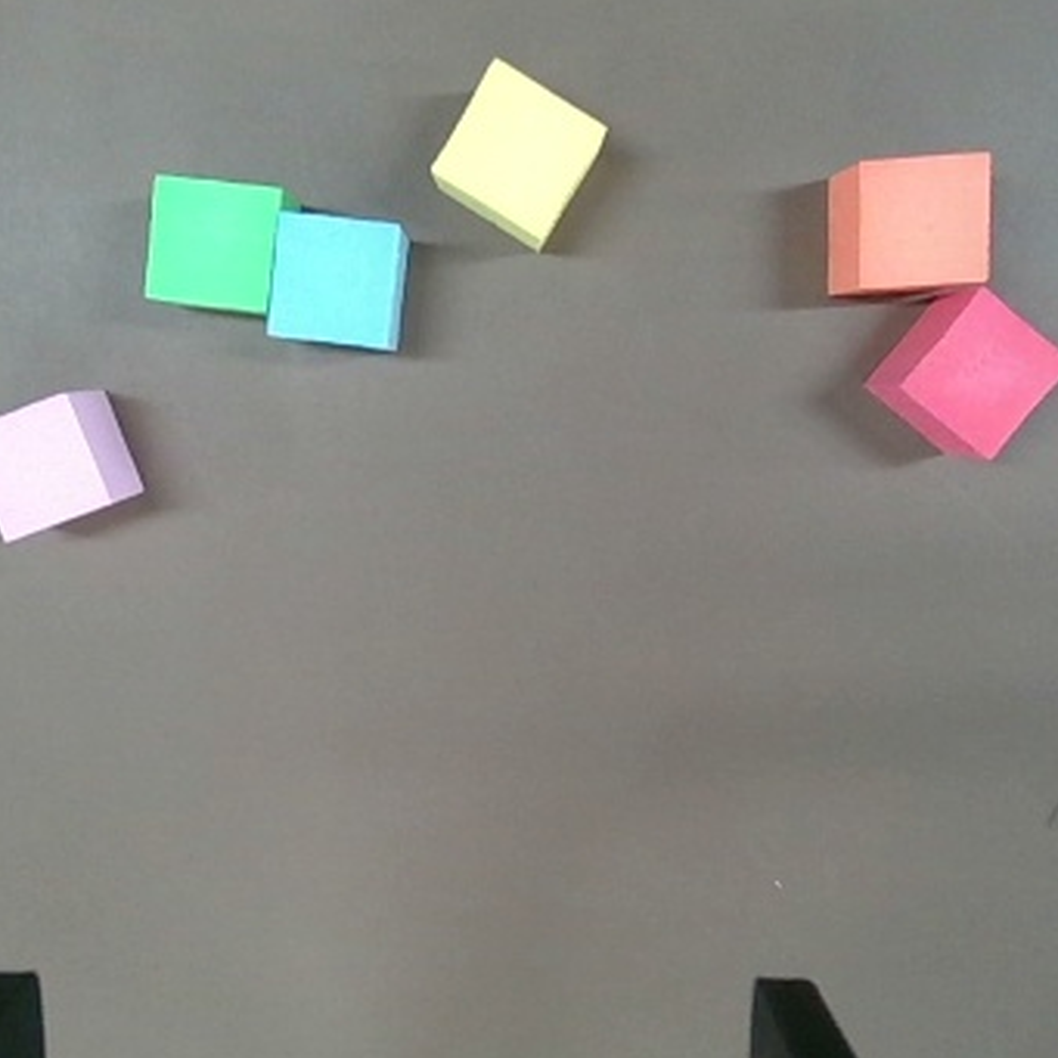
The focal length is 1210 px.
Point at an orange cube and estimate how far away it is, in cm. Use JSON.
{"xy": [907, 215], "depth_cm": 57.0}
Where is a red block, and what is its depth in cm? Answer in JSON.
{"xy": [969, 370], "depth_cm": 58.3}
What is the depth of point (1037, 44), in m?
0.610
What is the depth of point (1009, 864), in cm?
69.0
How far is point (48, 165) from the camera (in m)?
0.635
